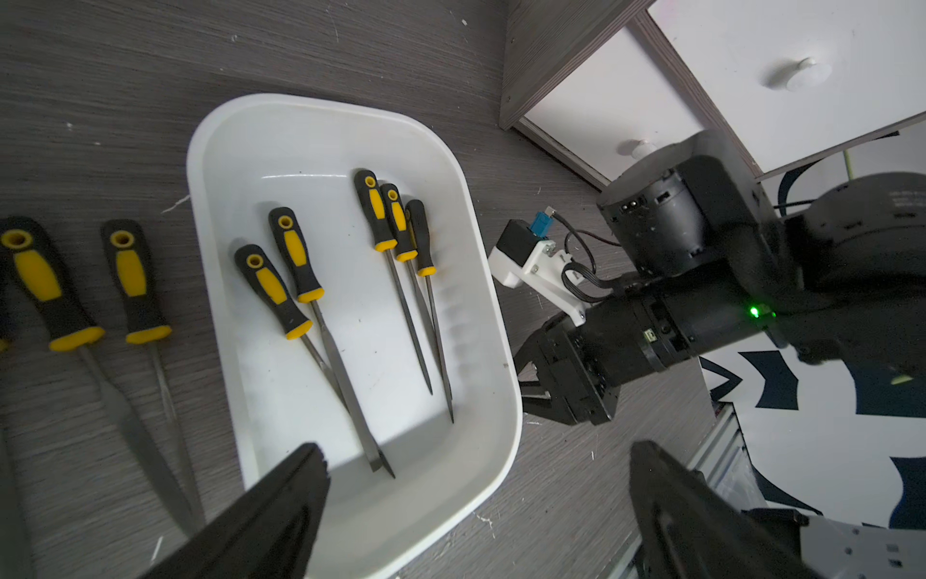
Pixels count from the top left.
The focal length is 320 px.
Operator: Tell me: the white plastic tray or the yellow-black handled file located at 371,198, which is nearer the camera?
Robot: white plastic tray
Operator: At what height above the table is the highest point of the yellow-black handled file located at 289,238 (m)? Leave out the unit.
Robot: 0.019
